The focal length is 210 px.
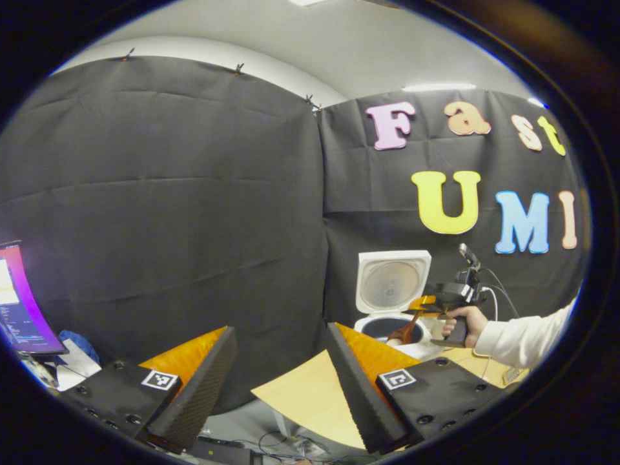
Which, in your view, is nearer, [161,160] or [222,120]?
[161,160]

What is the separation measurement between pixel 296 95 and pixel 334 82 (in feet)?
5.942

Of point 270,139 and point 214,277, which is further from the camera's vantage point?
point 270,139

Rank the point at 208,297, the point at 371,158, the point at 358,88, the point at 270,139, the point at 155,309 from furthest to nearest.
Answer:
the point at 358,88 > the point at 371,158 > the point at 270,139 > the point at 208,297 > the point at 155,309

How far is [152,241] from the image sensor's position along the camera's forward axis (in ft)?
1.772

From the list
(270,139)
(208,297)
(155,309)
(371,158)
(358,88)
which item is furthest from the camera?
(358,88)

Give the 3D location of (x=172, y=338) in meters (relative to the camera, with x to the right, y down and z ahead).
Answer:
(-0.508, 0.466, 0.555)

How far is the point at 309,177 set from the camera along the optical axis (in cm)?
113.8

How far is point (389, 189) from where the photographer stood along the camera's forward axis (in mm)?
1013

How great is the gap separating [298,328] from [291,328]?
0.057 metres

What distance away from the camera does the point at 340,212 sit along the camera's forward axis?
119.0 centimetres

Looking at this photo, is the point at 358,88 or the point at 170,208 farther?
the point at 358,88

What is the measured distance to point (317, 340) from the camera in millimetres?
1175

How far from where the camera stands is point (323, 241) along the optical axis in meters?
1.202

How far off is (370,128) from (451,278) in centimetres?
102.1

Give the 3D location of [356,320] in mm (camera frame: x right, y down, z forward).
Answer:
(301, 597, 1134)

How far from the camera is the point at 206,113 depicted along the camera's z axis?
0.667 m

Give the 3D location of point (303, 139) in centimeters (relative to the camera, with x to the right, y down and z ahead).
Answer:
(-2.4, -63.6, 112.6)

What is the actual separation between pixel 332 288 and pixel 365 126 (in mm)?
1143

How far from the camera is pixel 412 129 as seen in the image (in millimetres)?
902

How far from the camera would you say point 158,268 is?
553 millimetres

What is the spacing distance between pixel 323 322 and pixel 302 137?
1309 millimetres

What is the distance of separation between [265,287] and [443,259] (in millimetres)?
869
